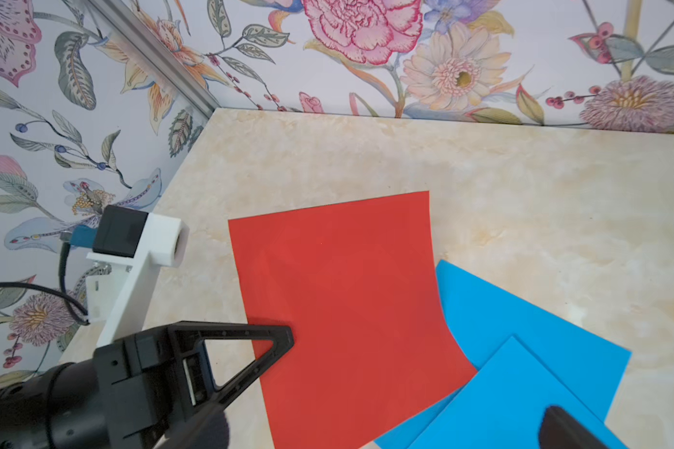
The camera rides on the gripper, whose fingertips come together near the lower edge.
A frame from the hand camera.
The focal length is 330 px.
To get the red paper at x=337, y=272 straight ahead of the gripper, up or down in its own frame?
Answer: down
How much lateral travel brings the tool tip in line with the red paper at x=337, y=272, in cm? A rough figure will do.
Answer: left 4
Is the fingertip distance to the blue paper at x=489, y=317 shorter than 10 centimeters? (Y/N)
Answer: N
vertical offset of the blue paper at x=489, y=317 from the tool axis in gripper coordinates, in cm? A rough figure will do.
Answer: down 12
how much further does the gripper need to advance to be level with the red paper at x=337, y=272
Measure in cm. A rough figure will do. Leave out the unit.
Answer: 16
